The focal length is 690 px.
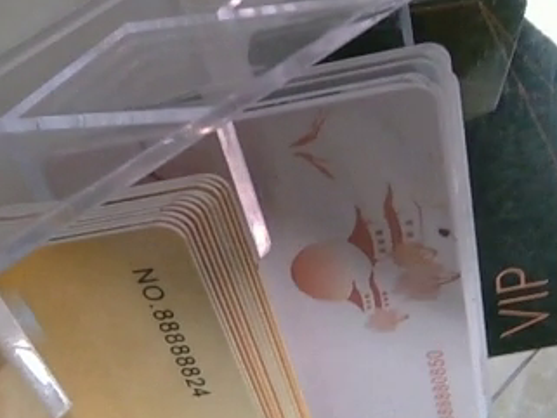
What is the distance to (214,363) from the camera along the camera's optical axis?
0.313ft

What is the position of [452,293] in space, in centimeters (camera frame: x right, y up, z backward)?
(2.8, -1.4, -11.5)

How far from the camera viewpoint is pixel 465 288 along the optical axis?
0.12 meters

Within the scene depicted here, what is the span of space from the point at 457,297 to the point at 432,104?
0.04m

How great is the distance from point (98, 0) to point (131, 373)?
6.8 cm

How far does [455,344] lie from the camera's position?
121 mm

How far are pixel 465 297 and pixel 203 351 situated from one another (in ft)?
0.15

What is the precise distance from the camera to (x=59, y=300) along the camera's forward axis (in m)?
0.09

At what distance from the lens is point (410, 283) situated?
0.11m

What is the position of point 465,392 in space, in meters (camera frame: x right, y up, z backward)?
(0.034, -0.033, -0.127)

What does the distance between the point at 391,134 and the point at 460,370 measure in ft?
0.16

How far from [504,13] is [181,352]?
0.07 m

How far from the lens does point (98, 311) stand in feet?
0.30

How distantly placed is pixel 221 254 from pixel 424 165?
0.110 ft

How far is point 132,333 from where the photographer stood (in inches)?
3.65

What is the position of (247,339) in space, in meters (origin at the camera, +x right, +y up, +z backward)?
(-0.004, -0.018, -0.096)

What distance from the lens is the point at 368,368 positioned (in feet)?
0.41

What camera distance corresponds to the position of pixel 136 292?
8.8 cm
